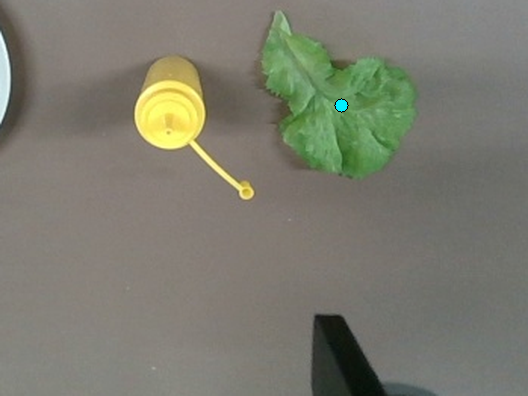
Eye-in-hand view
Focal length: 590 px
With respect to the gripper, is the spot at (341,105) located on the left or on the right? I'm going with right.
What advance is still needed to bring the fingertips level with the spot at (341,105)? About 365 millimetres, forward only.
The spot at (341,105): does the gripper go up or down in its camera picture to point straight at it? Up, as the camera sees it.
